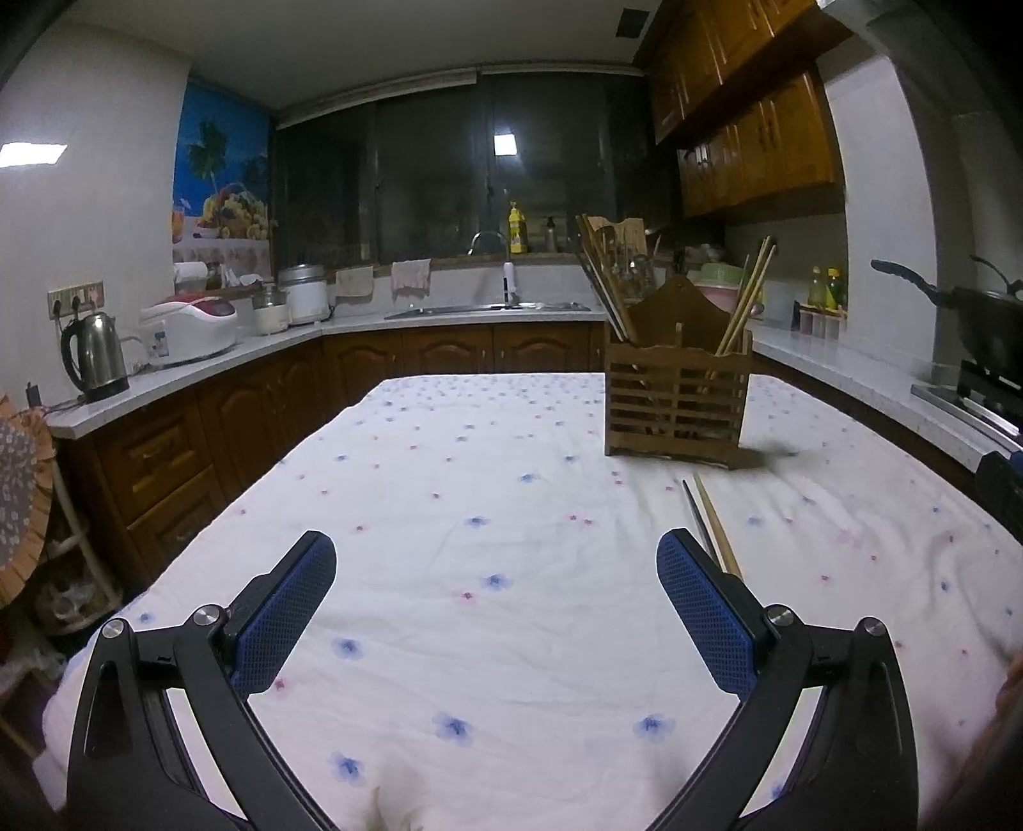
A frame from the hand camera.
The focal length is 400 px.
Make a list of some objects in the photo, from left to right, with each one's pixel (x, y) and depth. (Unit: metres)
1. wooden wall cabinet: [183, 399]; 0.777 m
2. white rice cooker: [304, 286]; 1.616 m
3. pink towel: [415, 275]; 1.864 m
4. silver faucet: [512, 299]; 1.755 m
5. yellow bottle: [518, 232]; 1.739 m
6. brown wooden utensil holder: [685, 403]; 0.345 m
7. wooden chopstick: [731, 566]; 0.212 m

